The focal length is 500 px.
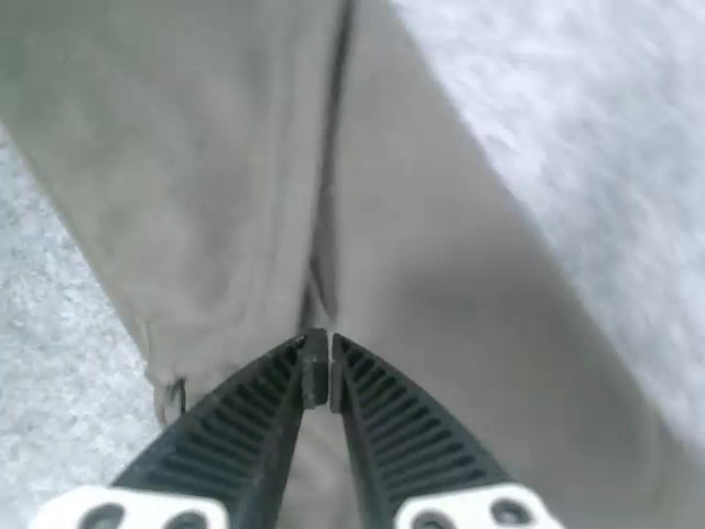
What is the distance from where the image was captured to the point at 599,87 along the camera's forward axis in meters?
0.171

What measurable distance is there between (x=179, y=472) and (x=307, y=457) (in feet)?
0.348

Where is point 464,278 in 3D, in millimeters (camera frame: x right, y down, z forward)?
(35, 5, 174)

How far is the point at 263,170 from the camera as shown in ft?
0.518

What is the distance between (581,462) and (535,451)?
0.066 ft

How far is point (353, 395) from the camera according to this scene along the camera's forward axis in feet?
0.346

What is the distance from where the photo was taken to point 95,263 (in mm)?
165

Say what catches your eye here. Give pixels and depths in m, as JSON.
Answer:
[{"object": "olive shirt", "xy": [219, 166], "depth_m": 0.157}]

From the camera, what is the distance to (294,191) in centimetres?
15.9

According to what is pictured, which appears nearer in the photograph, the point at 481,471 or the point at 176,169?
the point at 481,471

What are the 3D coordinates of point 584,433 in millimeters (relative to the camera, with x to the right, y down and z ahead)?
(85, 65, 194)

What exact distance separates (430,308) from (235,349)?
6.8 centimetres

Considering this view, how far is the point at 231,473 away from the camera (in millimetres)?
83

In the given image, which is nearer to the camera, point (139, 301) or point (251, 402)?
point (251, 402)

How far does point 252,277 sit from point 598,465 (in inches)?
6.05

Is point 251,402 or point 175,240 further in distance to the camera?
point 175,240

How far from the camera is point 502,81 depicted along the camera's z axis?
167 mm

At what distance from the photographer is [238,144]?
15.6 cm
